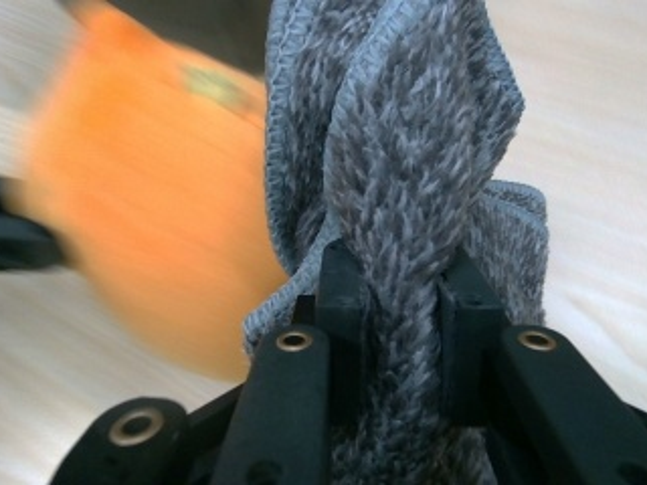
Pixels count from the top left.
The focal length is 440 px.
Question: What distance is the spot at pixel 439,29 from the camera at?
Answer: 7.4 centimetres

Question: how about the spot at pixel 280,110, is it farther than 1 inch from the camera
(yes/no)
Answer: Yes

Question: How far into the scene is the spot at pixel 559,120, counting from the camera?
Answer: 25.7 centimetres

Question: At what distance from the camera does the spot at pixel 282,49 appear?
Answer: 9.0 centimetres

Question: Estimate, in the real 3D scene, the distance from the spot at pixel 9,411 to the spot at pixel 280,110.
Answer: 22.0 centimetres

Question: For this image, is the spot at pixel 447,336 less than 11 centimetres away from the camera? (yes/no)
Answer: Yes

